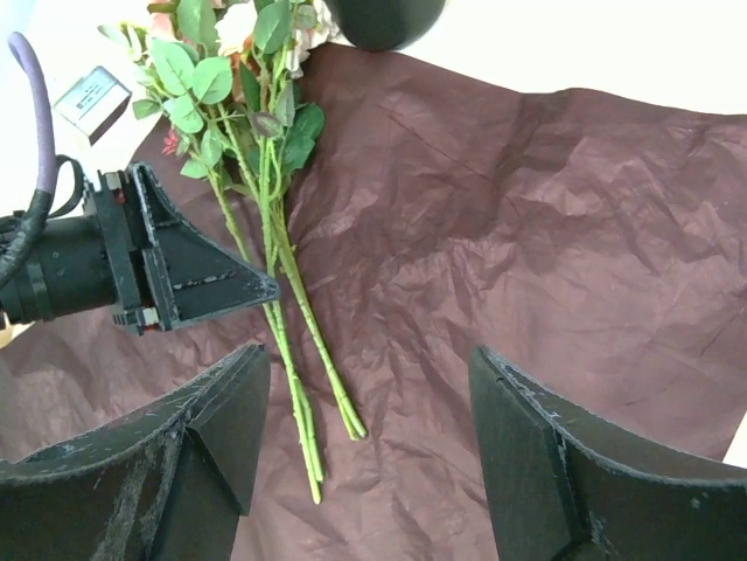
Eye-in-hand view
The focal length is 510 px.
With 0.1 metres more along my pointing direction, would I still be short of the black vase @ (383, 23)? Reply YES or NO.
YES
